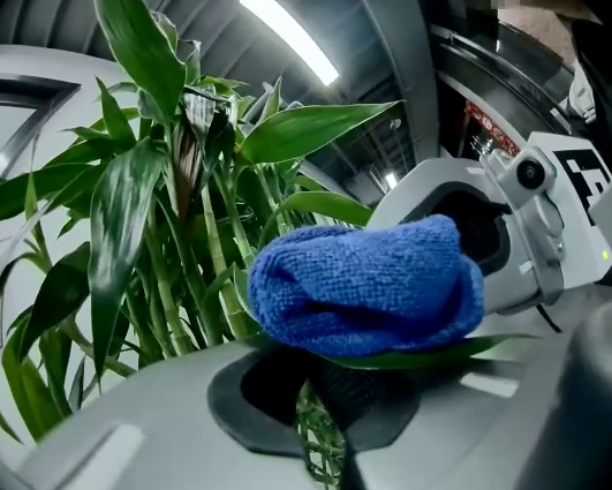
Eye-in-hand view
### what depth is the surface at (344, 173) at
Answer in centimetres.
320.2

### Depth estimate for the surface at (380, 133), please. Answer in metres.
2.483

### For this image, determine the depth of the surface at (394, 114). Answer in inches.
86.1

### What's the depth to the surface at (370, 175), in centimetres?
309.8

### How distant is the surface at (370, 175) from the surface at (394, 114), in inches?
46.3

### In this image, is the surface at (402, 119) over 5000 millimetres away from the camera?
no

